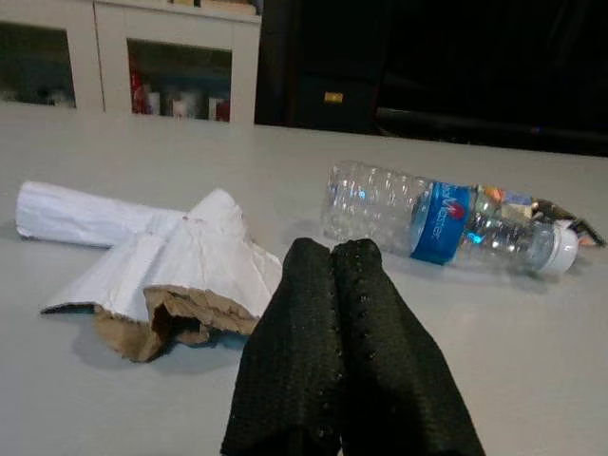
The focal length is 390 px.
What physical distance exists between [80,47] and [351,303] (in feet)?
3.30

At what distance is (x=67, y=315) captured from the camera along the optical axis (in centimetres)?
15.2

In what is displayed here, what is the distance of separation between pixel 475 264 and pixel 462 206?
0.118ft

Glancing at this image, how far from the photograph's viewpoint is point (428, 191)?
0.23 meters

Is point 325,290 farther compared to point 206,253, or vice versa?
point 206,253

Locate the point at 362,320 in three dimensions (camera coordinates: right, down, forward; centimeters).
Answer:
(1.0, 1.7, 6.6)

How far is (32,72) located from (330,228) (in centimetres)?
97.6

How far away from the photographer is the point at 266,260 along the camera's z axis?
19.6 centimetres

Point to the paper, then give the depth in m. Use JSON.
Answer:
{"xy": [161, 261], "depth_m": 0.173}

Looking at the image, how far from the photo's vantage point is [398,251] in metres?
0.24

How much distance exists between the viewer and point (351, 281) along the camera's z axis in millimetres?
77

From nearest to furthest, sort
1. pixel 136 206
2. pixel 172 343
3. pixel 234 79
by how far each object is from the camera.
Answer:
pixel 172 343 < pixel 136 206 < pixel 234 79

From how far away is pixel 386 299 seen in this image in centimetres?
7.0

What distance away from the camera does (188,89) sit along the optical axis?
962 mm

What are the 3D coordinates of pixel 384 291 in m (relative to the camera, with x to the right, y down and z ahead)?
(0.015, 0.013, 0.072)

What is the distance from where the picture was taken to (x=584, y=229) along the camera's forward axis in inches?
10.18

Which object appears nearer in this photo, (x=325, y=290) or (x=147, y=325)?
(x=325, y=290)

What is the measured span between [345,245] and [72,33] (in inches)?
38.78
